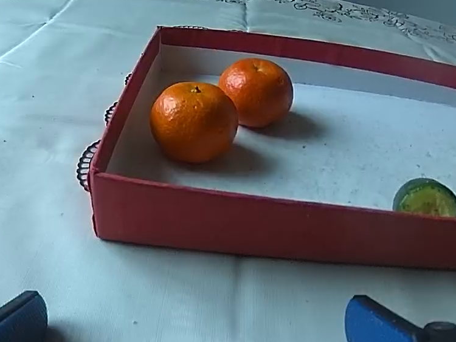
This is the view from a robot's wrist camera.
**Question:** Is the orange at 191,119 too wide to fit between gripper fingers that open to 0.03 m? (yes/no)
**Answer:** yes

**Question:** Seen from the wrist camera, is moving the red-rimmed white tray at 306,188 toward the orange at 191,119 a move to the right or to the left?
**Answer:** left

